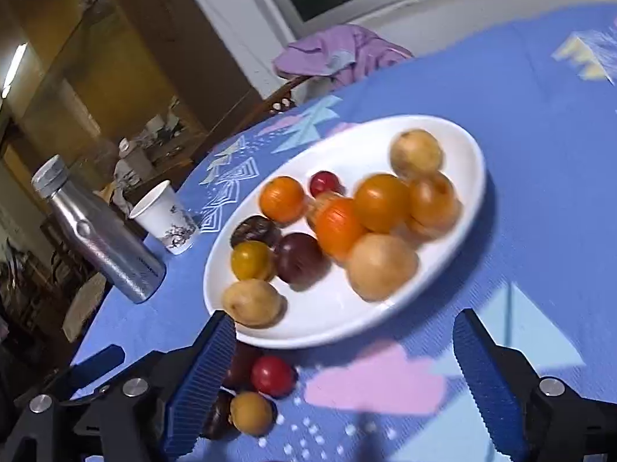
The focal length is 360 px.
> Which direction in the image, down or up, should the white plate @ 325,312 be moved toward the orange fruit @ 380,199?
Up.
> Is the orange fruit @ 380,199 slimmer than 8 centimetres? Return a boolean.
True
